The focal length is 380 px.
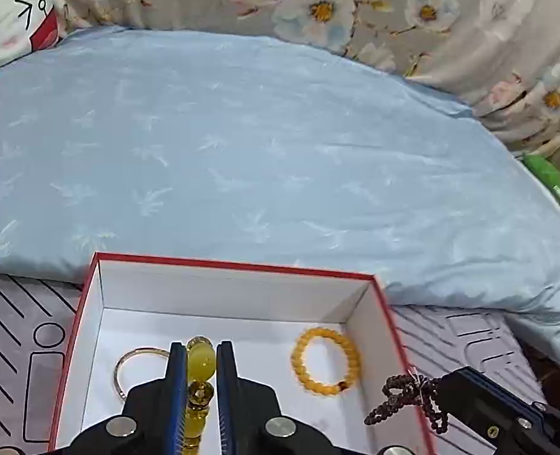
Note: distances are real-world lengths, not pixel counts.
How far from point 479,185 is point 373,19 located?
1.819 feet

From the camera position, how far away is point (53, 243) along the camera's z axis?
280 millimetres

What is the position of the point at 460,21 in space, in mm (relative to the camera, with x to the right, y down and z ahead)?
(557, -593, 907)

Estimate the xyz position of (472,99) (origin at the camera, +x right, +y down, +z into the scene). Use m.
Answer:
(0.631, -0.405, 1.059)

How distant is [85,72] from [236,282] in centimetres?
54.7

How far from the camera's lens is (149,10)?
0.829 m

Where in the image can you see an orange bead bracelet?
(326, 360)

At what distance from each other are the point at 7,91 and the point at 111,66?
21.7cm

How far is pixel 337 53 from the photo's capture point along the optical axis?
1.013 m

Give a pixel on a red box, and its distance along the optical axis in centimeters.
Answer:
(381, 343), 28.8 centimeters

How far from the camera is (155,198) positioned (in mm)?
363

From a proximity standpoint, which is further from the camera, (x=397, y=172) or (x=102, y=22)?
(x=102, y=22)

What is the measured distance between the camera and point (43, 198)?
316mm

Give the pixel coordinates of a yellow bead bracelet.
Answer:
(201, 379)

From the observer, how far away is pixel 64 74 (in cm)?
57.4

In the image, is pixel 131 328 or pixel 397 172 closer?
pixel 131 328

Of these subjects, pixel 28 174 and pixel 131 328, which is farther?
pixel 28 174

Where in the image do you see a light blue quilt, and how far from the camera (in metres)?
(231, 149), 0.481 metres

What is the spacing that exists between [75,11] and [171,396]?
41.10 inches

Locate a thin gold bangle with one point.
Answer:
(132, 366)

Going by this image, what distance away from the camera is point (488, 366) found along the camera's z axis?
13.94 inches

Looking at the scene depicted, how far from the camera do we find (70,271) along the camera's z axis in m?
0.277
